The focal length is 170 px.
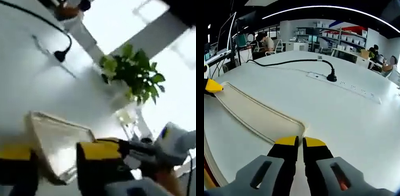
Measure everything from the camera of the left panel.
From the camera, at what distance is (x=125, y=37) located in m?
3.115

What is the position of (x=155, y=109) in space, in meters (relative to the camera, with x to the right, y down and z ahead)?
(0.925, 0.203, 2.505)

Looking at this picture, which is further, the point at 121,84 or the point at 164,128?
the point at 121,84

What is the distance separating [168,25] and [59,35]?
276.3cm

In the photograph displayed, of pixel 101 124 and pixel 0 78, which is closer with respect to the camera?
pixel 0 78

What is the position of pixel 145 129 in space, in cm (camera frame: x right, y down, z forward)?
(74.1, 49.7, 242.8)

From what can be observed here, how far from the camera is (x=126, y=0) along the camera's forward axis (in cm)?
337.9

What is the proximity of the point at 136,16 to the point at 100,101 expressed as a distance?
10.305 ft

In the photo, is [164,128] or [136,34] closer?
[164,128]

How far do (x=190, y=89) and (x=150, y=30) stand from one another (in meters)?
1.328

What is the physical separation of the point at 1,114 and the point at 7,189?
9.1 cm

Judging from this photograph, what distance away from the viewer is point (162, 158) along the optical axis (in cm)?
26.4

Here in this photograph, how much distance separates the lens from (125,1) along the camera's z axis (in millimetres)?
3377

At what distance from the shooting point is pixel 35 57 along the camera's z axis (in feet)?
0.915

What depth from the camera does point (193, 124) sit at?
219.0 cm

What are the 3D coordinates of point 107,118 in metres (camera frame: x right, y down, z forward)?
(0.033, 0.072, 0.566)

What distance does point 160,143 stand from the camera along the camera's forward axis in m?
0.287

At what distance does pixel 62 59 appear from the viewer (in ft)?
1.336

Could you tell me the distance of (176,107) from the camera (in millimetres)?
2371

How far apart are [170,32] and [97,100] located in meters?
2.772

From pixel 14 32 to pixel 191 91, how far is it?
2674 millimetres

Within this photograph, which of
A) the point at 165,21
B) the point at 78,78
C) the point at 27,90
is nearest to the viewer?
the point at 27,90

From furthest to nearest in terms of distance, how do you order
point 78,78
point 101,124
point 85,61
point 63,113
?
point 85,61 > point 78,78 > point 101,124 > point 63,113
